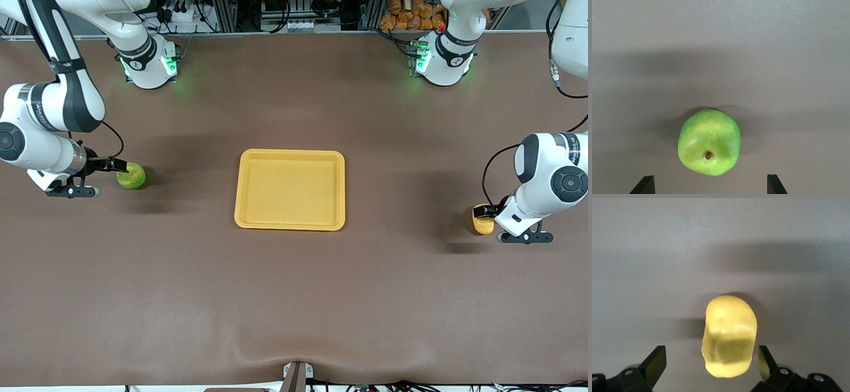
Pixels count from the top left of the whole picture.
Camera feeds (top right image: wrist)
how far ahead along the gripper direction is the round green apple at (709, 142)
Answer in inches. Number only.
2

